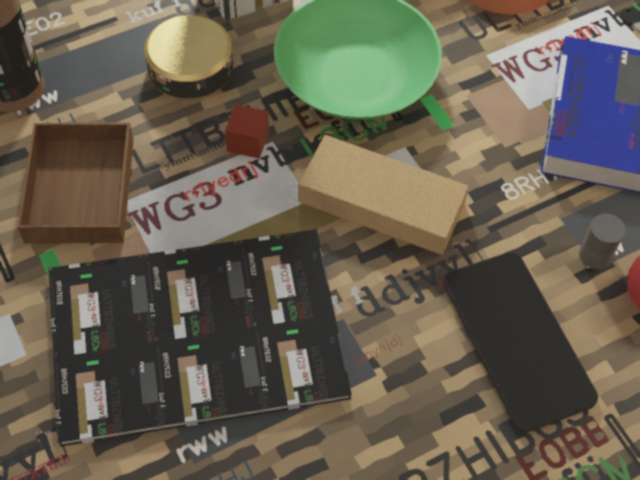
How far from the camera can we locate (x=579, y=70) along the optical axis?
1.02 metres

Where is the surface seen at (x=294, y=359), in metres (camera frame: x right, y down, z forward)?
(-0.021, 0.100, 0.874)

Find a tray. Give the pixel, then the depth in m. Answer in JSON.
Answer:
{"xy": [76, 183], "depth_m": 0.972}

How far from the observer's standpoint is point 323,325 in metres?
0.89

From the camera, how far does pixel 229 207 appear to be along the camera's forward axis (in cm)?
96.4

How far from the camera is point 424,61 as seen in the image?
1.03 m

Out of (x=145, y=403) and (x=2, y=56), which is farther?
(x=2, y=56)

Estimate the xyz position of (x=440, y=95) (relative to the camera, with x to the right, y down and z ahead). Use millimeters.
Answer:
(119, -143, 1038)

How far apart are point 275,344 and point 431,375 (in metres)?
0.13

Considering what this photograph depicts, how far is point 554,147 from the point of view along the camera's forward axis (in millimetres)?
971

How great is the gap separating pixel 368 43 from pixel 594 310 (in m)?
0.36

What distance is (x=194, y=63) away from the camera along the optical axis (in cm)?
100.8

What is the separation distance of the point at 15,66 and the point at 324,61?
11.75 inches

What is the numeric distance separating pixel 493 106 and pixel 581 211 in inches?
5.57

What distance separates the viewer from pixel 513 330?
0.89 metres

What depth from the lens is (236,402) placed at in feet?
2.80

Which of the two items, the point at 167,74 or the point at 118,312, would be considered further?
the point at 167,74

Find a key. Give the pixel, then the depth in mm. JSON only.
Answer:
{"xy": [631, 17], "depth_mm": 1092}

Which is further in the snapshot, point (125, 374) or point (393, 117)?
point (393, 117)
